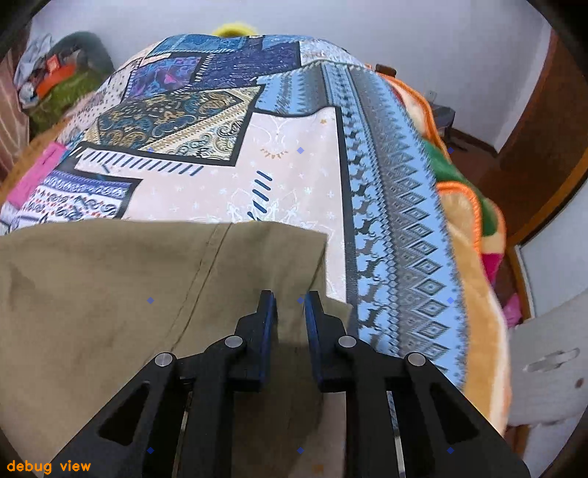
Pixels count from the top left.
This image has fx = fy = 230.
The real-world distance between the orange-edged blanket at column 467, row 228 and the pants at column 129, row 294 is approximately 264 millimetres.
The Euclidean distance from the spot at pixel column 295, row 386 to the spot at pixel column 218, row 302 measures 55 millimetres.
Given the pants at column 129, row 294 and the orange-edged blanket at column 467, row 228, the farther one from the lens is the orange-edged blanket.
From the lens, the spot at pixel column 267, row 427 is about 78 millimetres away.
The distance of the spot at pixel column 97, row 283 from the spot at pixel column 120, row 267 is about 17 millimetres.
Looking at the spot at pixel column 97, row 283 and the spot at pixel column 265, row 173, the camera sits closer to the spot at pixel column 97, row 283.
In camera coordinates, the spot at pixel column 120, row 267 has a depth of 100 millimetres.
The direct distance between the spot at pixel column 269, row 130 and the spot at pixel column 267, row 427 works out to 237 millimetres.
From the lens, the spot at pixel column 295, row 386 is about 89 millimetres away.
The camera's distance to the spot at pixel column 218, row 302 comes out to 103 millimetres.
